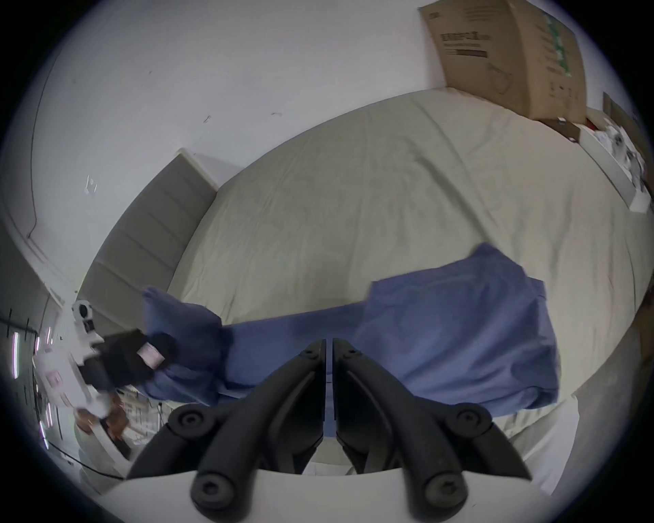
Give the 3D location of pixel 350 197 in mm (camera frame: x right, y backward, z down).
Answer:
(46, -369, -127)

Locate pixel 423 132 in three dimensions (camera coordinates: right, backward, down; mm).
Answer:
(256, -396, -341)

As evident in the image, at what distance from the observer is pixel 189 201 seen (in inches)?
33.20

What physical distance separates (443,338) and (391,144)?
463mm

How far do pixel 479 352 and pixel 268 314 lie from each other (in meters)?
0.292

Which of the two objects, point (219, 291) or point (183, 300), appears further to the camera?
point (183, 300)

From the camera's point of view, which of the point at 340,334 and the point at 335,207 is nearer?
the point at 340,334

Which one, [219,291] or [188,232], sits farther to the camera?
[188,232]

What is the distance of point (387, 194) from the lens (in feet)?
1.077

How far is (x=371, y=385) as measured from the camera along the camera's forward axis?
0.064m

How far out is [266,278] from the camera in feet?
1.149

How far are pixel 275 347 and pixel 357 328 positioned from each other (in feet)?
0.395

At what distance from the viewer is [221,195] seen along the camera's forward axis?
0.915 m

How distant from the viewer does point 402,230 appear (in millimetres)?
272

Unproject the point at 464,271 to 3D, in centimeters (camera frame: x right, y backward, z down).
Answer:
(16.3, -19.3, 1.2)

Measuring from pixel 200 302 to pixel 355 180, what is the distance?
1.577 ft

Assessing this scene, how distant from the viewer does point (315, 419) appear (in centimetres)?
7.5

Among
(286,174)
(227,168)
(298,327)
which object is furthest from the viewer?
(227,168)

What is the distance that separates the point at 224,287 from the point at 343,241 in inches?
11.53

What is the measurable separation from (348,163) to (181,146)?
112.0 cm

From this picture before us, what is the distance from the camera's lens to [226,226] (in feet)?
1.941

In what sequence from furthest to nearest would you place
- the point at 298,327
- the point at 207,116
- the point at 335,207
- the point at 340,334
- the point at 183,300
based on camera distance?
the point at 207,116 → the point at 183,300 → the point at 335,207 → the point at 298,327 → the point at 340,334

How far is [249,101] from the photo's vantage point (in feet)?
2.349
